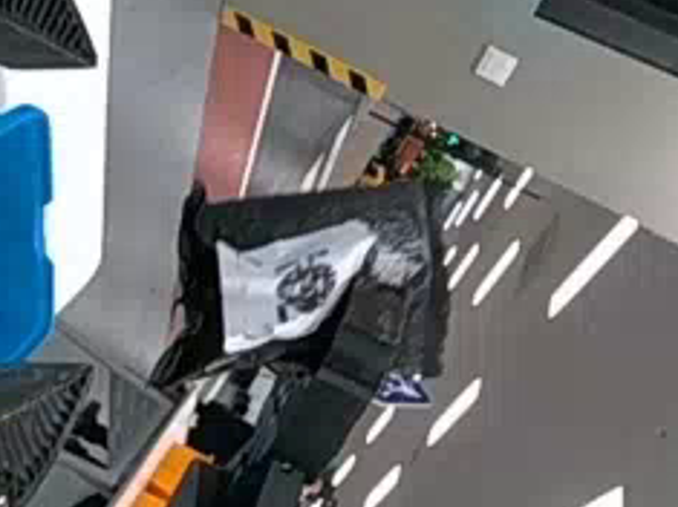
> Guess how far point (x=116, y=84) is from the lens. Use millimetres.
2167
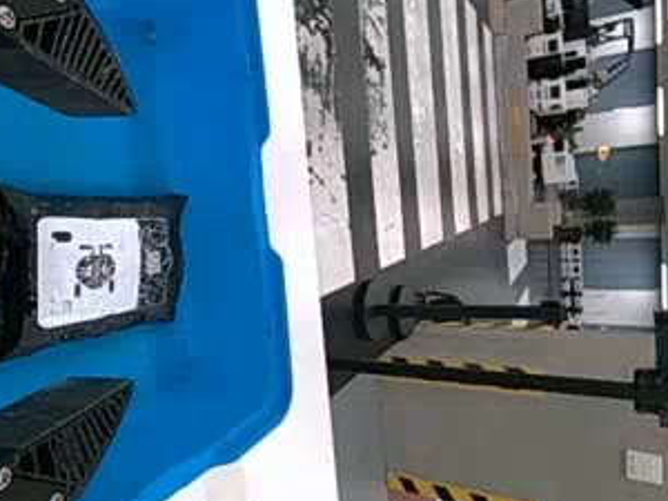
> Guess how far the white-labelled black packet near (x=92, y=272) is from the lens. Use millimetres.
253
